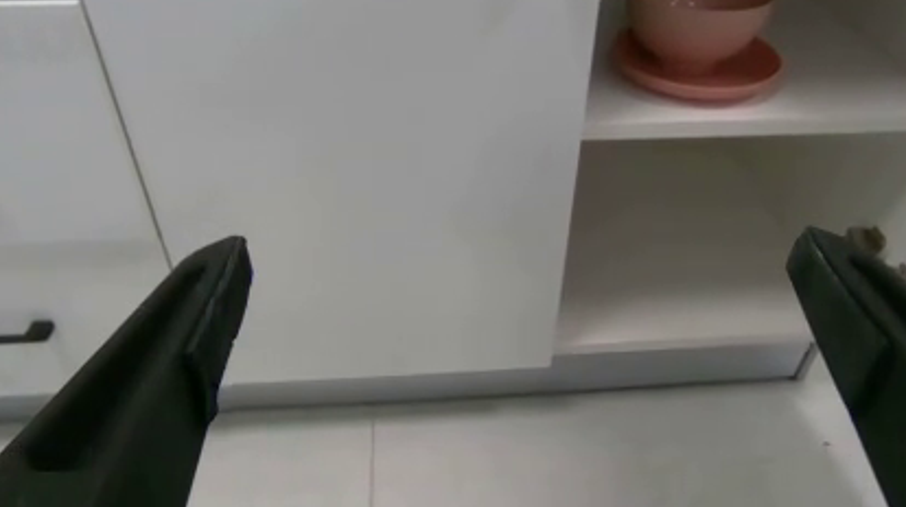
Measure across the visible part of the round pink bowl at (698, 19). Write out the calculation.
Real size ≈ 12.9 cm
Edge pixels: (629, 19), (767, 19)
Apparent size = 767 − 629 = 138 px
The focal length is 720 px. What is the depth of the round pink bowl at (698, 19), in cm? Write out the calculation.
Distance = focal length × real size ÷ apparent size = 720 × 12.9 ÷ 138 = 67.3 cm
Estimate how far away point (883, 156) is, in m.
0.792
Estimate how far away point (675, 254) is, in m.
0.943
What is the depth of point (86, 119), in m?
0.582
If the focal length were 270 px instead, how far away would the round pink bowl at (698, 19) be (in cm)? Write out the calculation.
Distance = focal length × real size ÷ apparent size = 270 × 12.9 ÷ 138 = 25.2 cm
